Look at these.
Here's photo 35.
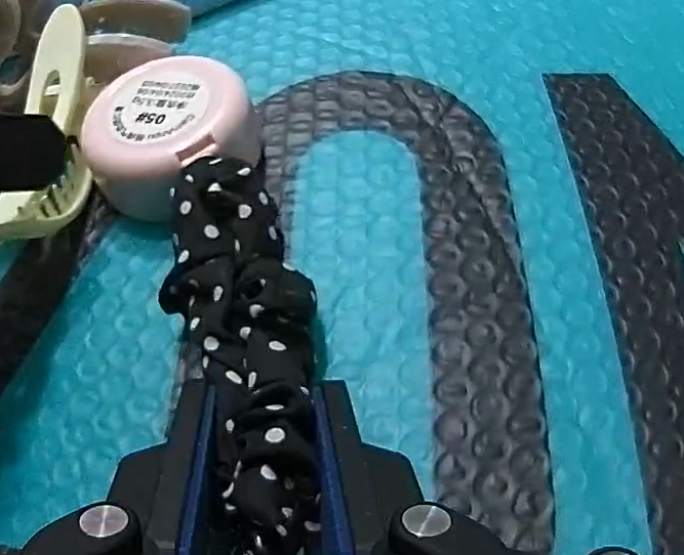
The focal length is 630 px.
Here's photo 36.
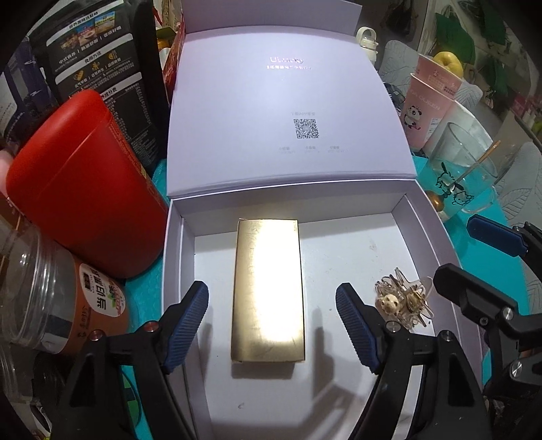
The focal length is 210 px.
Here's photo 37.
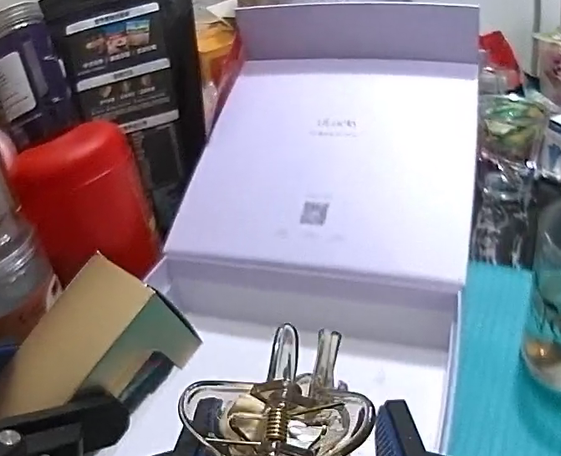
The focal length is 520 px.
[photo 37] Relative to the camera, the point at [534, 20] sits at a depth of eighty-seven centimetres.
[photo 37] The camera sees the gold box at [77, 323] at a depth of seventeen centimetres.
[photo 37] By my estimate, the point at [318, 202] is thirty-seven centimetres from the camera.
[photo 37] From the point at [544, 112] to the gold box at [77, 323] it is fifty-six centimetres.
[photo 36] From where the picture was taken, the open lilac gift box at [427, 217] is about fifteen centimetres away.
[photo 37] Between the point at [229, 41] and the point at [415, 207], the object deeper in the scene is the point at [229, 41].
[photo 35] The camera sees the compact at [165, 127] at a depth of fifteen centimetres.
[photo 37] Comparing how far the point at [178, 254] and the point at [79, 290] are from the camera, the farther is the point at [178, 254].
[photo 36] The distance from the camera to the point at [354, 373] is thirteen centimetres.
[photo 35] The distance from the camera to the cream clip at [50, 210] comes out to fifteen centimetres.
